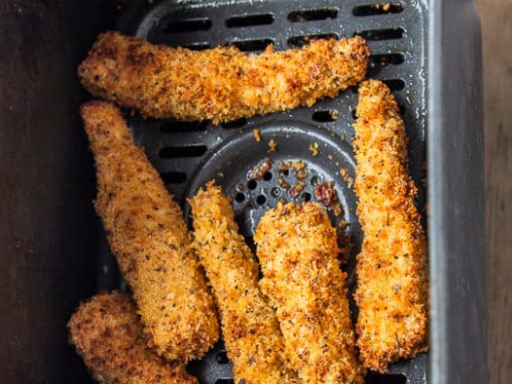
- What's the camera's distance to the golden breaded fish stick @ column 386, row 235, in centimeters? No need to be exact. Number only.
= 52
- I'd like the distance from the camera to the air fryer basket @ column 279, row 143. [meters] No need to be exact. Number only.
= 0.56
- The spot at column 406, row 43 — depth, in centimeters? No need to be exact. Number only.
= 55
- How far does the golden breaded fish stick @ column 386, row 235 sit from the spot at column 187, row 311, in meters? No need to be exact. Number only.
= 0.08
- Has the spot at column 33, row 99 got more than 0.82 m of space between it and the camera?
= No
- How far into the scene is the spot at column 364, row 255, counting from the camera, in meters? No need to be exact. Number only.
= 0.53
